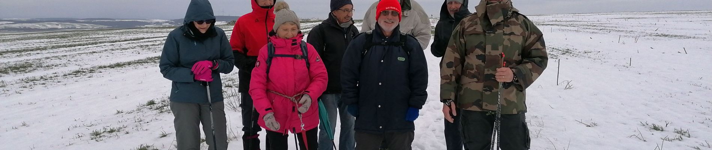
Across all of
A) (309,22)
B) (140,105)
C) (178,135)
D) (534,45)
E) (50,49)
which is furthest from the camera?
(309,22)

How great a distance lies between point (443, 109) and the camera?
312 centimetres

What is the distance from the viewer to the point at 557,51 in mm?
15938

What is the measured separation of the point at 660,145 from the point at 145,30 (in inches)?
2907

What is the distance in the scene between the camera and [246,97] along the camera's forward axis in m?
3.78

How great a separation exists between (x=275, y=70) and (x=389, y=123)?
46.1 inches

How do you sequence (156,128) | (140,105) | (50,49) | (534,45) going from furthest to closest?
(50,49) > (140,105) > (156,128) > (534,45)

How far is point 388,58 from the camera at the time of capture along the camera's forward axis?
297 cm

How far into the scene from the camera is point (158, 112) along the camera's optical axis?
670 cm

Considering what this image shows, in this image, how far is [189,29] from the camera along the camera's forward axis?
331 centimetres

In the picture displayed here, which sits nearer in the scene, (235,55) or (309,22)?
(235,55)

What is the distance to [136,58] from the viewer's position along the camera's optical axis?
17.5 metres

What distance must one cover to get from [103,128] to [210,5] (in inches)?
160

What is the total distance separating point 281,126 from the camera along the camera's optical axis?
127 inches

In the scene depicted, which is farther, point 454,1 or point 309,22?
point 309,22

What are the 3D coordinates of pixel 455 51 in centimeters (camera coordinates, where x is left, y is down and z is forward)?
(-90, -21, 300)

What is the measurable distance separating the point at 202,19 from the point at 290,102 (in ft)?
3.92

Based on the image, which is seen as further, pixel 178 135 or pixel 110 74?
pixel 110 74

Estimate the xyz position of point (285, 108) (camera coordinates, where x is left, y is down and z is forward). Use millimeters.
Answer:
(674, 316, 3189)

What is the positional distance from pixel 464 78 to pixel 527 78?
1.70ft

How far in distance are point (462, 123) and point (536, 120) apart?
10.8ft

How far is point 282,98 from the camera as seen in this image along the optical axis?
3168mm

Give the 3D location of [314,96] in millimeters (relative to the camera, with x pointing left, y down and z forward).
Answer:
(392, 199, 3139)
